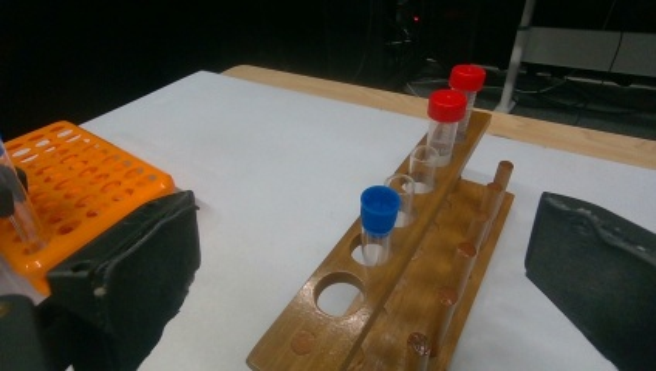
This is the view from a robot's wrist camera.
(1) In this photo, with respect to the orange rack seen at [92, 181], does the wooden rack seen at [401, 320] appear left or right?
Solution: Right.
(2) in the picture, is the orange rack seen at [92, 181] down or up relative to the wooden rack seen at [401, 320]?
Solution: Up.
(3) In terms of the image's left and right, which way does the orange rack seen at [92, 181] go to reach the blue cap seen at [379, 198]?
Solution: Right.
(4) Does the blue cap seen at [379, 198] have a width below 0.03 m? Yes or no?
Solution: Yes.
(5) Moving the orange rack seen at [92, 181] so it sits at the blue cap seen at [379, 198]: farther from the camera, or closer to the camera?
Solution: Closer.
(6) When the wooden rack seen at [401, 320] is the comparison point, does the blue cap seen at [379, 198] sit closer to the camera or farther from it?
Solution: Closer.
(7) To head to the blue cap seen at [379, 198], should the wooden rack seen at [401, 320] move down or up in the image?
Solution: Up.
